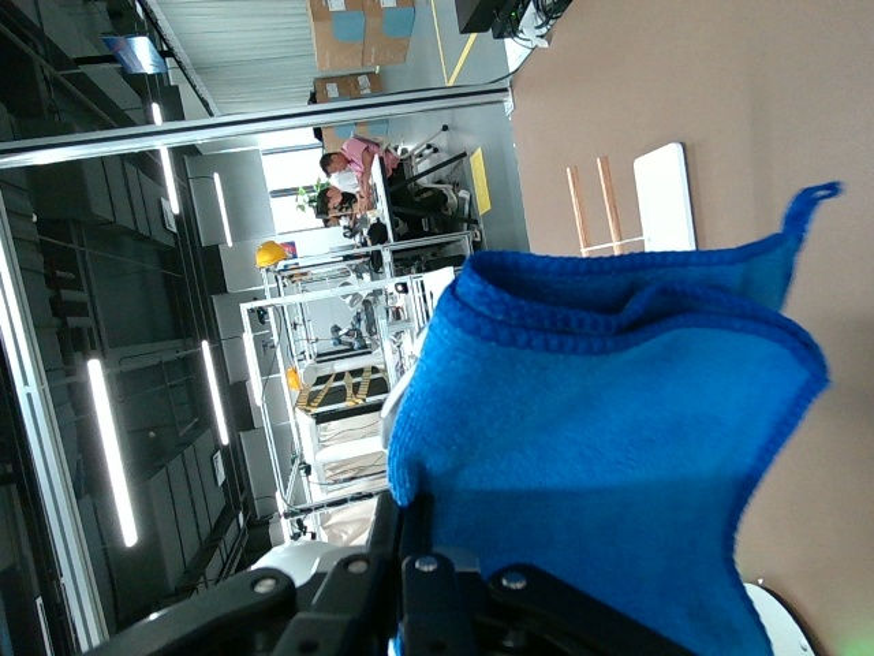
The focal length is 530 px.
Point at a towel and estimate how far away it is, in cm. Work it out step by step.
Pixel: (615, 451)
Edges: (424, 346), (797, 425)
Span in pixels = √((797 - 424)² + (425 - 346)²) = 381 px
True span ≈ 11.1 cm
Depth = focal length · true span / span in pixels = 530 · 11.1 / 381 = 15.4 cm
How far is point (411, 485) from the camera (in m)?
0.147
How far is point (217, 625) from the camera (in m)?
0.097
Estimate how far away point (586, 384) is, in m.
0.143
